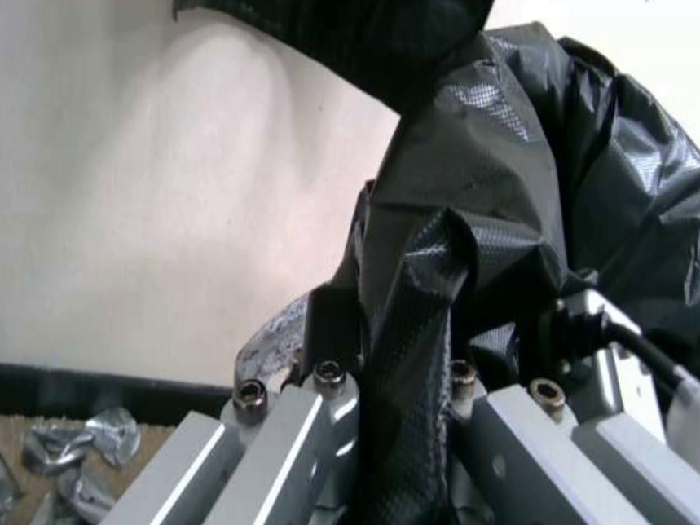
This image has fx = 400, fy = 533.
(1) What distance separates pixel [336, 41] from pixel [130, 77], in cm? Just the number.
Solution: 17.7
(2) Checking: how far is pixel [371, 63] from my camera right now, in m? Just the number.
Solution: 0.325
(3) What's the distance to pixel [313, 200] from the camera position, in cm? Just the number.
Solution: 44.4
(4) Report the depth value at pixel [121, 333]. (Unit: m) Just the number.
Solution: 0.424
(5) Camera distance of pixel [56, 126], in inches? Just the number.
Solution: 12.8
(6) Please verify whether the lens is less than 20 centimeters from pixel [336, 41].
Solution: no
